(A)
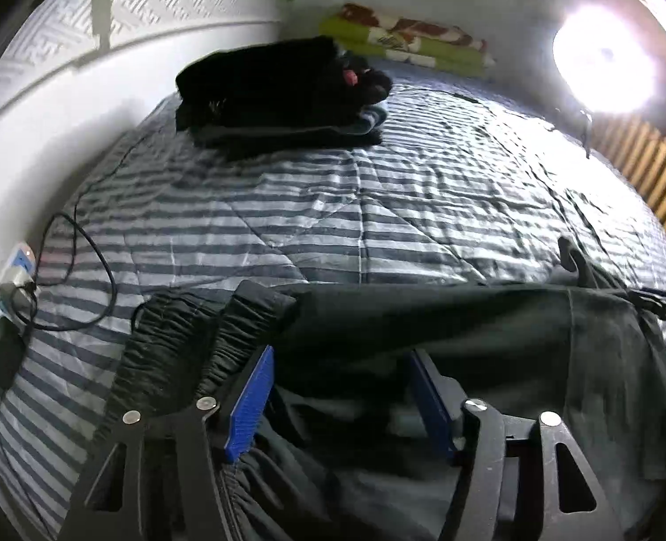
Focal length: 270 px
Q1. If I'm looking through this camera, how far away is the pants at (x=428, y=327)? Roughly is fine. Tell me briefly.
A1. Roughly 128 millimetres from the viewpoint.

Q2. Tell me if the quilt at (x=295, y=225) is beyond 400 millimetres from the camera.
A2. no

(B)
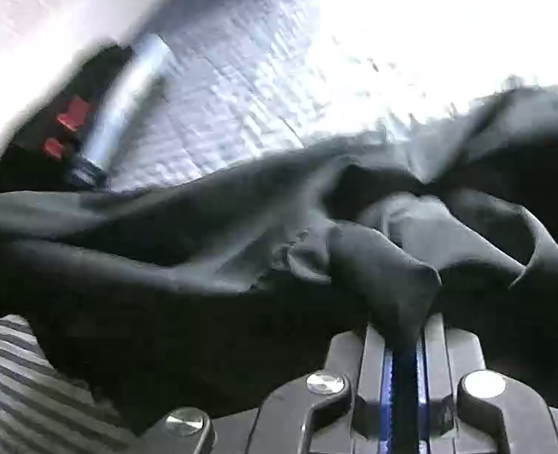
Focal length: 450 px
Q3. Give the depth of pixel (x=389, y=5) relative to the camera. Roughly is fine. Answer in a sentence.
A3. It's about 516 millimetres away.

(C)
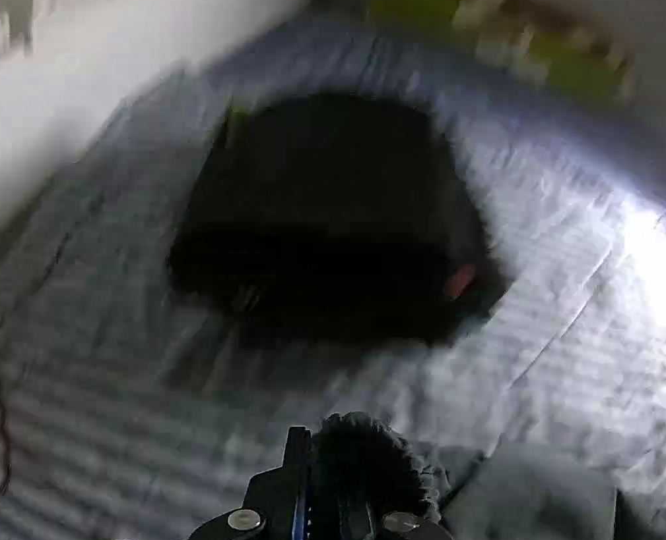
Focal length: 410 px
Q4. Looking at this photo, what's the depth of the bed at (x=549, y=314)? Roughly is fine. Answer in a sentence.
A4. Its depth is about 372 millimetres.

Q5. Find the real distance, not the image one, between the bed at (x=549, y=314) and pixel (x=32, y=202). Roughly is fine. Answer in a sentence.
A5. My estimate is 562 millimetres.

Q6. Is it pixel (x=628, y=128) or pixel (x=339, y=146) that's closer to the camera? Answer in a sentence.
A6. The closer one is pixel (x=339, y=146).

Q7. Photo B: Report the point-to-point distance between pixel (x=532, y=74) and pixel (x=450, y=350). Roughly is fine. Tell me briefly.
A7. Straight line: 344 millimetres.

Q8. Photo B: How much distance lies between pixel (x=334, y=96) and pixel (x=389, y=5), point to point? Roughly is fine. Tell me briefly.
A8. About 172 millimetres apart.

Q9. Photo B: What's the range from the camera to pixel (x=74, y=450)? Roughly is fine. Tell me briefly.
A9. Roughly 374 millimetres from the viewpoint.

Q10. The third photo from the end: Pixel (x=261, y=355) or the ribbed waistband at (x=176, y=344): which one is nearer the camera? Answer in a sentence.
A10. That's pixel (x=261, y=355).

